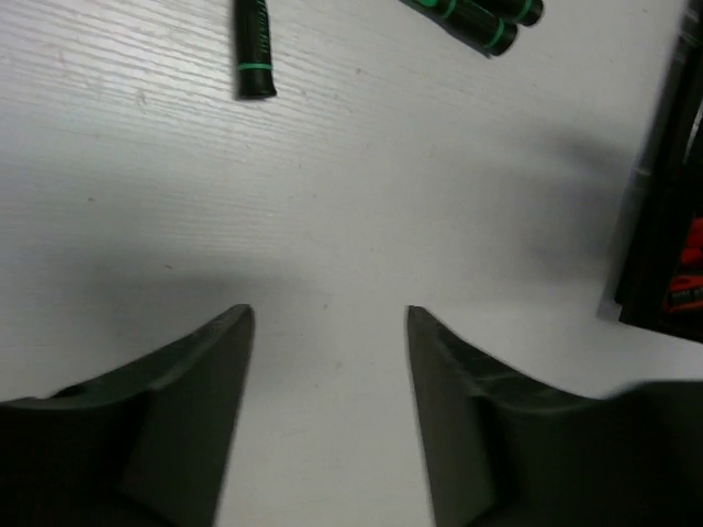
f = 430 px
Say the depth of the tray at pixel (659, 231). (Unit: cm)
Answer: That's 35.3 centimetres.
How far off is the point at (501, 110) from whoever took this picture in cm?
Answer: Its depth is about 28.5 centimetres.
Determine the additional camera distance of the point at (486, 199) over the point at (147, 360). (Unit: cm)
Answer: It's 20.7 centimetres deeper.
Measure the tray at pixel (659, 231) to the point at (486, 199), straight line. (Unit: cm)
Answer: Somewhere around 17.1 centimetres.
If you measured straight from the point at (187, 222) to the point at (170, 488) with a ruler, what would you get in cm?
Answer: That's roughly 15.9 centimetres.
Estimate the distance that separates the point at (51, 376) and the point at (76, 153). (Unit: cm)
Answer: The distance is about 11.0 centimetres.
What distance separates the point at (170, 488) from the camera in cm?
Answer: Looks like 8.1 centimetres.
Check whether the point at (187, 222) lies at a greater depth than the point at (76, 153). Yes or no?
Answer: Yes
